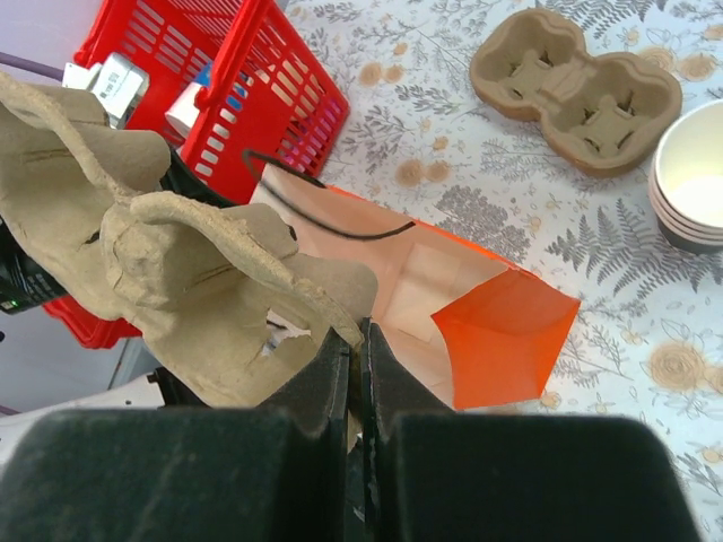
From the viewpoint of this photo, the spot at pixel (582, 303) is 45.7 centimetres away.
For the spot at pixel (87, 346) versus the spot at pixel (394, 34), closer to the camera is the spot at pixel (87, 346).
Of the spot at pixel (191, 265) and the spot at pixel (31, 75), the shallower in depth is the spot at pixel (191, 265).
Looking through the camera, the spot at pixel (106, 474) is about 3.1 centimetres away.
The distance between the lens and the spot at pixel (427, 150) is 58.2 centimetres.
